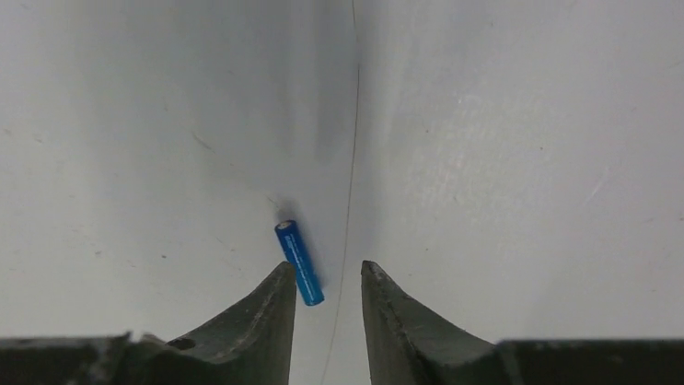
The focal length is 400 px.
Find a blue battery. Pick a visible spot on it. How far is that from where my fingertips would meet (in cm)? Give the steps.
Where the fingertips would meet: at (327, 268), depth ~ 14.9 cm
Blue battery: at (286, 229), depth ~ 18.0 cm
Forward = object depth - fingertip depth = 18.0 - 14.9 = 3.1 cm
Right of the fingertips ~ -1.9 cm
Down from the fingertips ~ -1.4 cm
Total distance = sqrt(forward**2 + right**2 + down**2) = sqrt(3.1**2 + (-1.9)**2 + (-1.4)**2) = 3.9 cm
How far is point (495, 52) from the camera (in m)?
0.147
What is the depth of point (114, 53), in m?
0.159
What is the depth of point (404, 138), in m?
0.164
